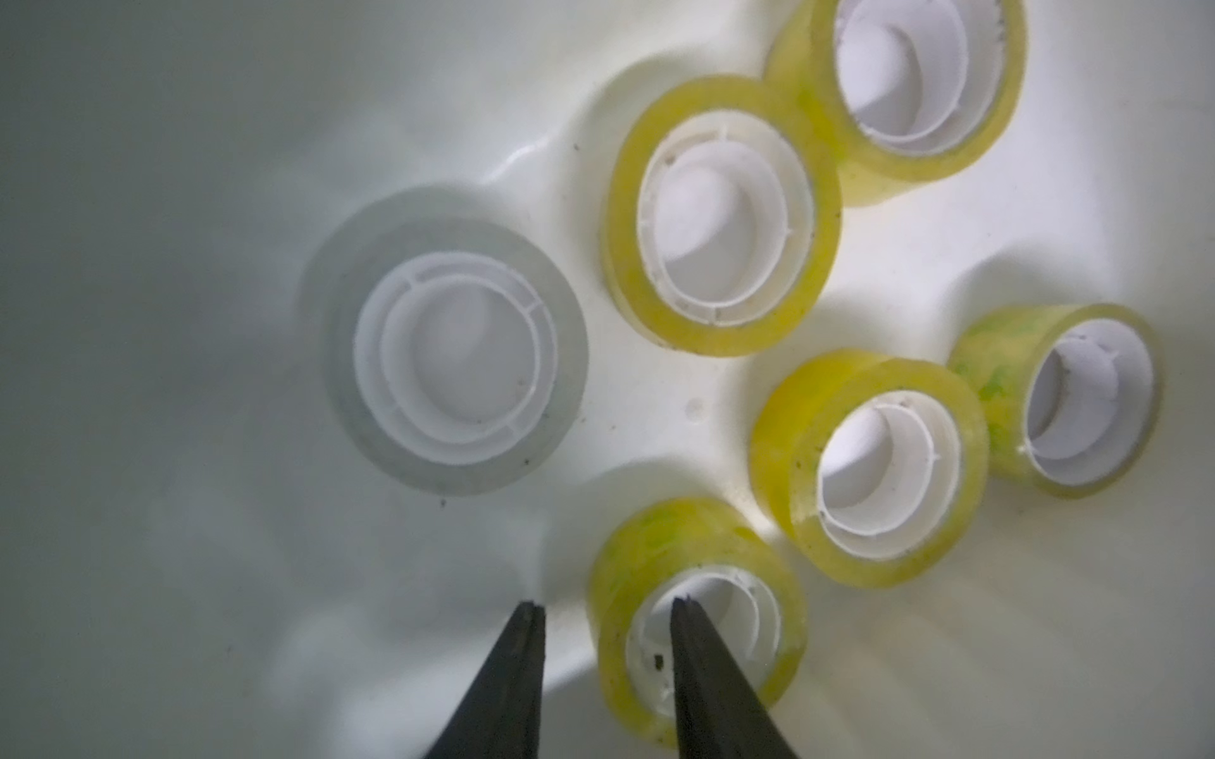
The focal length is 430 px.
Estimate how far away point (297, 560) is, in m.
0.10
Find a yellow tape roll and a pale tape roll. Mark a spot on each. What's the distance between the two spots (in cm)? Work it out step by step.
Yellow tape roll: at (723, 175), depth: about 9.7 cm
Pale tape roll: at (875, 512), depth: about 11.1 cm
Offset in the image plane: about 8.8 cm
Depth offset = 11.1 - 9.7 = 1.4 cm
Total distance = sqrt(offset in the image plane^2 + depth offset^2) = sqrt(8.8^2 + 1.4^2) = 8.9 cm
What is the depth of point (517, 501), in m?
0.10
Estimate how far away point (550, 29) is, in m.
0.09
